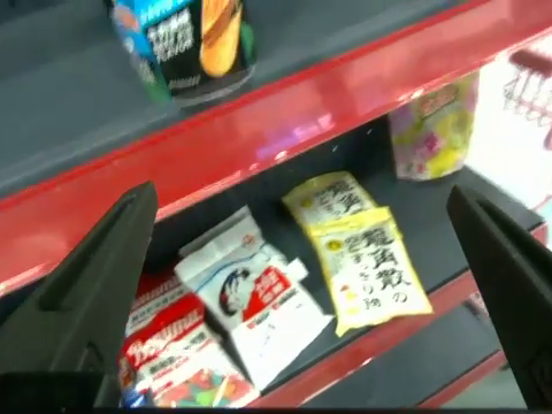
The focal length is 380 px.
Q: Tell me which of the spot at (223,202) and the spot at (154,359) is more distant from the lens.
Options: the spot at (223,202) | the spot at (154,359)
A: the spot at (223,202)
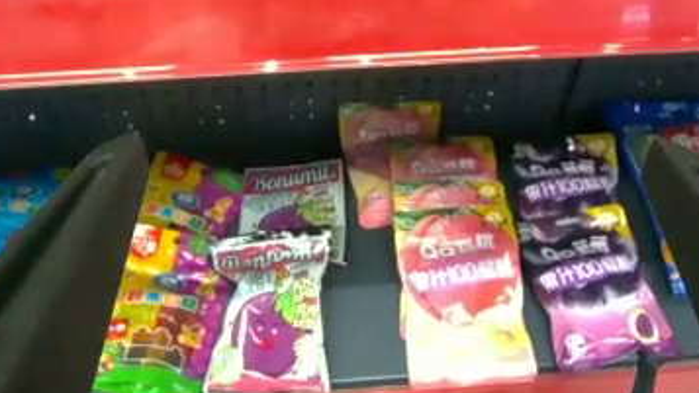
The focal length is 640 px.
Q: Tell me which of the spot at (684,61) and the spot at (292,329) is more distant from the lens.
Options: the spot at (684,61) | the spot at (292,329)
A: the spot at (684,61)
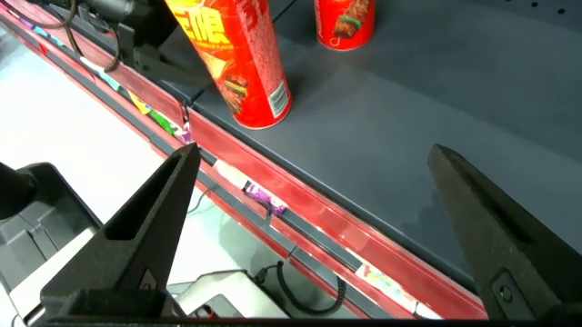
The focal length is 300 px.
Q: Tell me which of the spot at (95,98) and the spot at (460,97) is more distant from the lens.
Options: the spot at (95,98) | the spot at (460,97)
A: the spot at (95,98)
